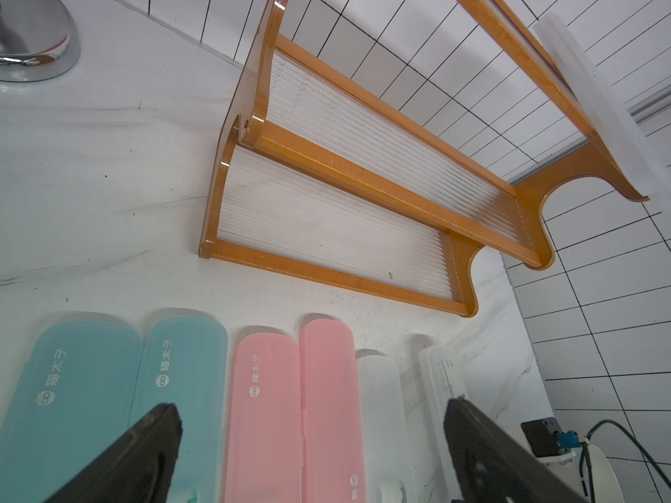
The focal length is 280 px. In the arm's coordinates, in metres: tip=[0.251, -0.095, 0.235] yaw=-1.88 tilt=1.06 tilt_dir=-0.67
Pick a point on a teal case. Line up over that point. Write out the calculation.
Teal case: at (182, 367)
Where the gripper would land: (174, 412)
Gap right in the picture: about -0.003 m
Gap up in the picture: about 0.035 m
Picture right, in the arm's axes = (cos(yaw), sin(yaw)) = (cos(-1.88), sin(-1.88)) = (-0.304, -0.953)
Picture up, in the arm's axes = (-sin(yaw), cos(yaw)) = (0.953, -0.304)
Move = gap right * picture right + gap up * picture up = -0.003 * (-0.304, -0.953) + 0.035 * (0.953, -0.304) = (0.034, -0.008) m
New position = tip + move = (0.251, -0.095) + (0.034, -0.008) = (0.285, -0.103) m
Length of the move = sqrt(0.034^2 + (-0.008)^2) = 0.035 m
Lined up before the move (within 0.02 m)? 0.035 >= 0.02, so no
